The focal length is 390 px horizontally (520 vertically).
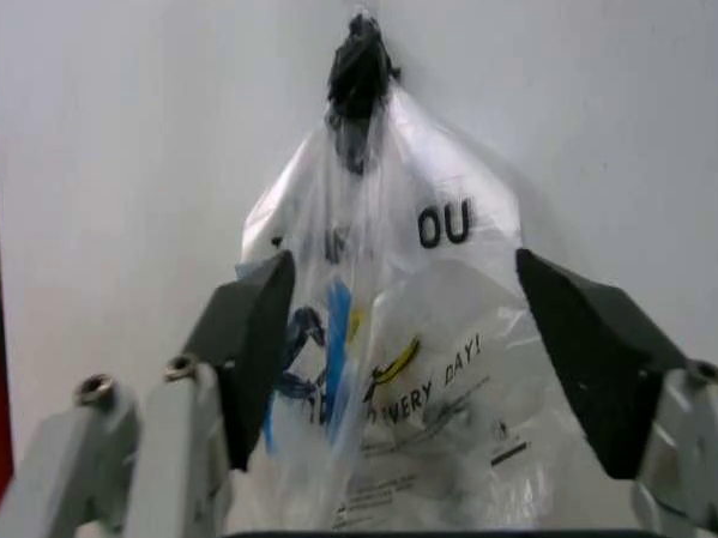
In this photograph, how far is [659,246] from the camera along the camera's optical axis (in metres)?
0.34

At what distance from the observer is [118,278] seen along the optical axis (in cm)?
63.7

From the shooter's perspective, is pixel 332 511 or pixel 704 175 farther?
pixel 332 511

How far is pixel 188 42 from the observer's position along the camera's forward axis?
561 millimetres

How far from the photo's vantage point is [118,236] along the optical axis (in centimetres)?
63.4

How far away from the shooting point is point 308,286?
0.46m

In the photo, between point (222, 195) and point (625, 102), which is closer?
point (625, 102)

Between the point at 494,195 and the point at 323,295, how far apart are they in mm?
205

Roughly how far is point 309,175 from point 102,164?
16.21 inches

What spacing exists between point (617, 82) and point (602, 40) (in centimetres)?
3.3

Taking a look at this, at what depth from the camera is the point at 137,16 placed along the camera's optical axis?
1.969ft

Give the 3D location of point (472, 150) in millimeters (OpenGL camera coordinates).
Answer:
(120, 93, -405)

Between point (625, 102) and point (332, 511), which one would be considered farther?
point (332, 511)

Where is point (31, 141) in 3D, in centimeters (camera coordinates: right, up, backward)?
(-60.0, 17.5, -71.7)

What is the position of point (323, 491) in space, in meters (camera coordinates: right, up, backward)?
(-0.040, -0.186, -0.431)

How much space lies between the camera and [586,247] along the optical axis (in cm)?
36.5

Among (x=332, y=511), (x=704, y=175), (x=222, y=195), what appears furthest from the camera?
(x=222, y=195)

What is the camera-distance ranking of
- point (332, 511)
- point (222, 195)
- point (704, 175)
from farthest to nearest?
point (222, 195) → point (332, 511) → point (704, 175)

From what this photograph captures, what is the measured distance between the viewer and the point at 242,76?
52.5cm

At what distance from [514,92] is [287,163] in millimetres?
275

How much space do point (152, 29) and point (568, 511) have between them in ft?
2.36

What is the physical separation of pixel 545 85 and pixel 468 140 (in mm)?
82

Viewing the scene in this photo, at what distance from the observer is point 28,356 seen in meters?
0.74
